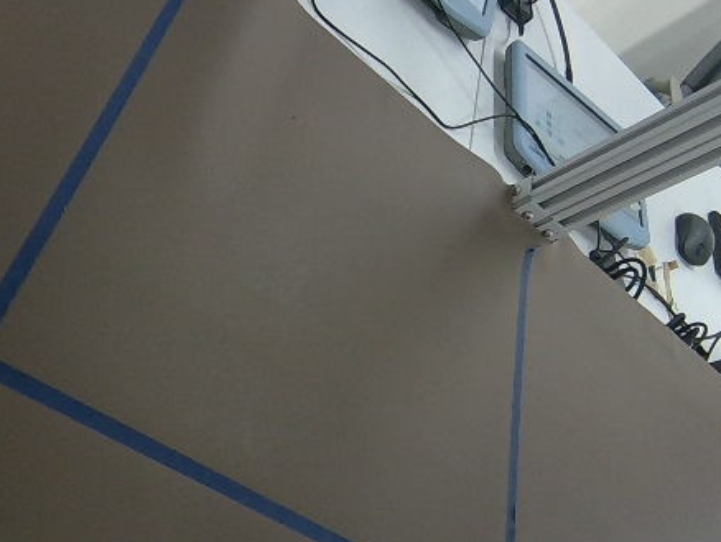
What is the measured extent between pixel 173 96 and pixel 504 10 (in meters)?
0.776

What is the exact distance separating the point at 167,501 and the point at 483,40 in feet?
2.790

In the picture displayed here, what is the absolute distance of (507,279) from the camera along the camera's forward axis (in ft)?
2.318

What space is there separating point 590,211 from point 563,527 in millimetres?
288

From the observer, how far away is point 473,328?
0.645m

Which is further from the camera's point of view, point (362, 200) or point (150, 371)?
point (362, 200)

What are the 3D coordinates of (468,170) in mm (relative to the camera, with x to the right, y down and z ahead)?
(101, -95, 725)

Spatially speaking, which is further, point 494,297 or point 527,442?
point 494,297

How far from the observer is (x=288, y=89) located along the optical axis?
0.593 metres

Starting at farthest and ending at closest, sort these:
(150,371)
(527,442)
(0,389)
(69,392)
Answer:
(527,442), (150,371), (69,392), (0,389)

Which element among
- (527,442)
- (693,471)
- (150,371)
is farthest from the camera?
(693,471)

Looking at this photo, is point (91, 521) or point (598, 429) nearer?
point (91, 521)

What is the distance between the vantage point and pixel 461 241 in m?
0.679

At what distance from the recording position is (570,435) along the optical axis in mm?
684

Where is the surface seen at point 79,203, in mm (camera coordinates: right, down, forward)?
(-161, -39, 431)

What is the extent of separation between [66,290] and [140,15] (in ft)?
0.705

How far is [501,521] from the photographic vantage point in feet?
1.907

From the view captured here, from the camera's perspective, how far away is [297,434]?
48.0 centimetres

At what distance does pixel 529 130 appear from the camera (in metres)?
0.999

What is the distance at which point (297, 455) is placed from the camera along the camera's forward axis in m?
0.474

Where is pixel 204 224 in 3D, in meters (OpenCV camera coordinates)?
(-0.100, -0.030, 0.489)

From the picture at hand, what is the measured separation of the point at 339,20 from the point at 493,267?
1.168 feet

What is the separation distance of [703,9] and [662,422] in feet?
7.548
